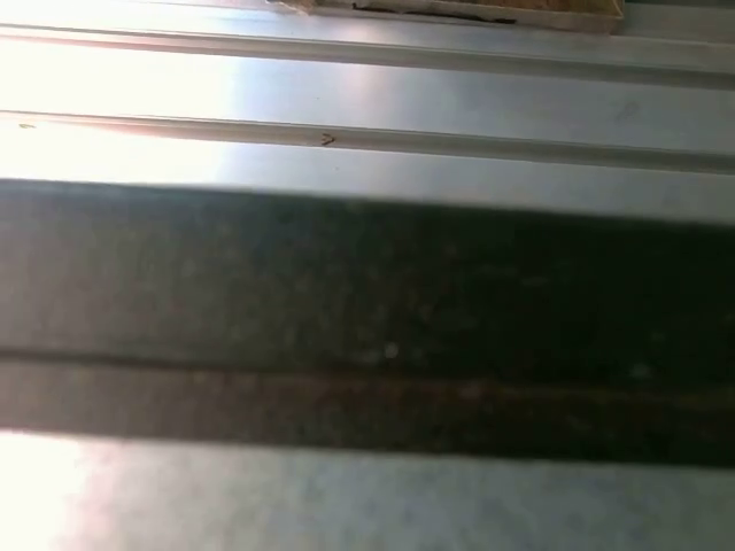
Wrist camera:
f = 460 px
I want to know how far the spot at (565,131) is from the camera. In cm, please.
approx. 20.3cm

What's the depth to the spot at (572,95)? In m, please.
approx. 0.204m

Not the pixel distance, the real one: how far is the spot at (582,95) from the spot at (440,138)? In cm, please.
approx. 6.8cm

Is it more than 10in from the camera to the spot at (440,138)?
no

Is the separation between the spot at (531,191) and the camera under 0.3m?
yes

